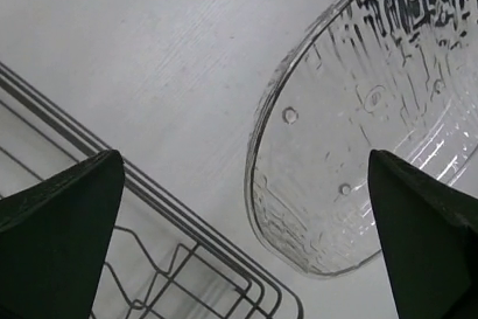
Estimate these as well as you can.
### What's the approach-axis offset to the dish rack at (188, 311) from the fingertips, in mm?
40

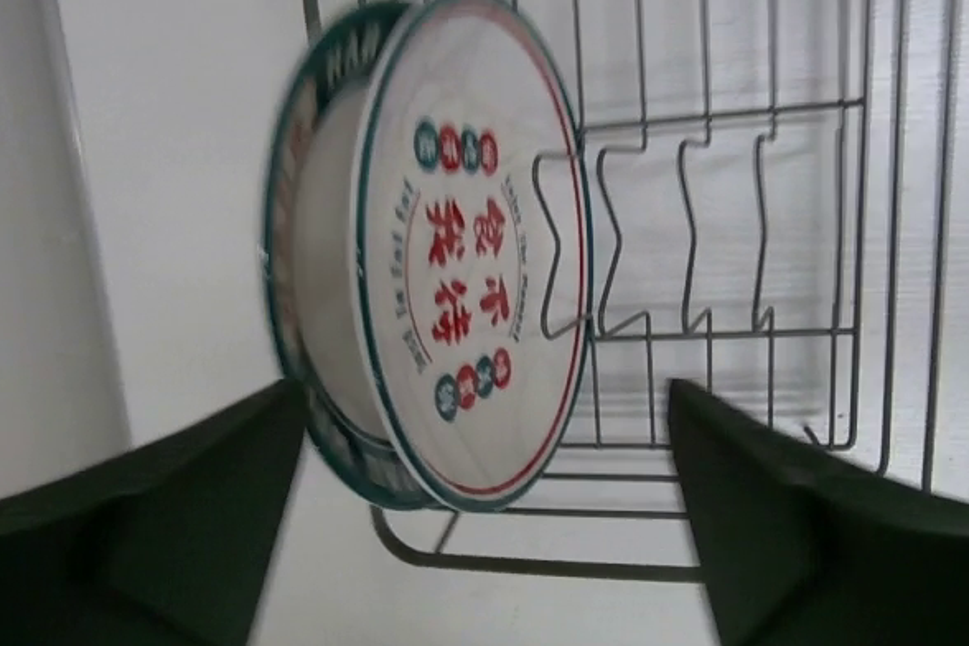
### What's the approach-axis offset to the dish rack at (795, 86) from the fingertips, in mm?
210

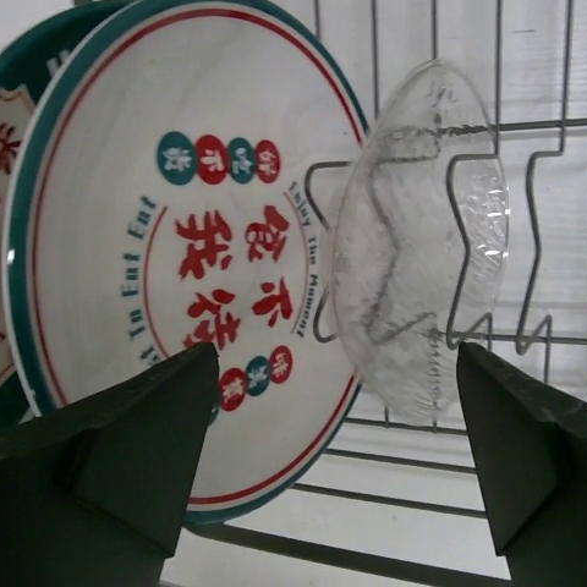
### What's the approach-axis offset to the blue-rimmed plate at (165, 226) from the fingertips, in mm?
44

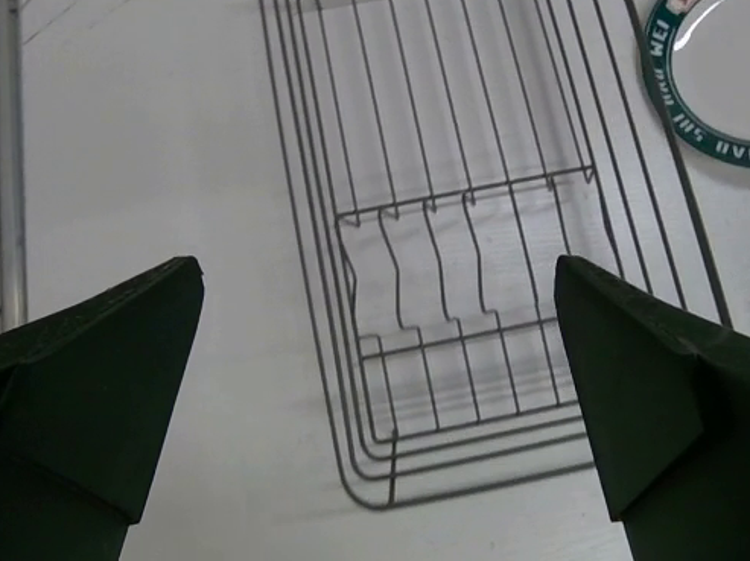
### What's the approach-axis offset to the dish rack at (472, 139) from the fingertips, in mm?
272

